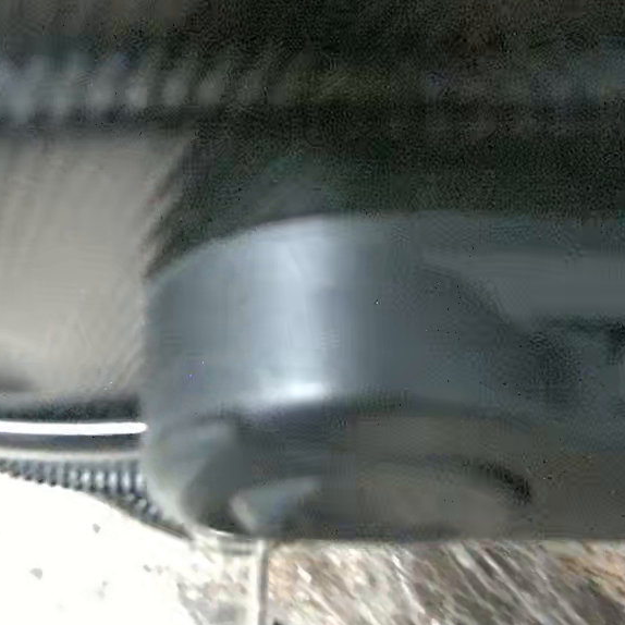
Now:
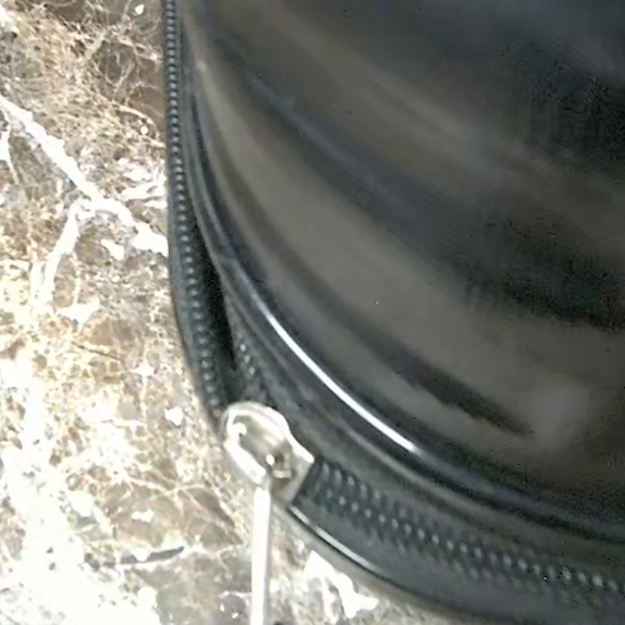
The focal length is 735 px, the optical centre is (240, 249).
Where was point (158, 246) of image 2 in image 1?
out of view
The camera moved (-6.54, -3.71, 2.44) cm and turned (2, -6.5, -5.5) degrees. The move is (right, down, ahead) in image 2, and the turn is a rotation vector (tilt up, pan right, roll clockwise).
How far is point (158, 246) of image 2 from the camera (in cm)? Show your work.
In image 1: out of view, so can't triangulate
Estimated depth ≈ 23.8 cm
